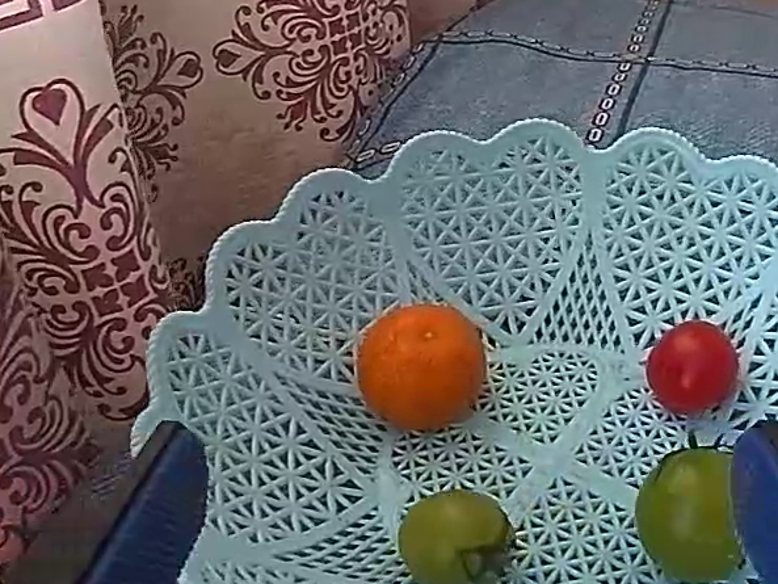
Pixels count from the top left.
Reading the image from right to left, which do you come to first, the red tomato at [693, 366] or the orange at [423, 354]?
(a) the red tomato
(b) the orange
a
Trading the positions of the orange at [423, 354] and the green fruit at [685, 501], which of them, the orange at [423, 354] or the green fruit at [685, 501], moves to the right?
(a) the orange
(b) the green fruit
a
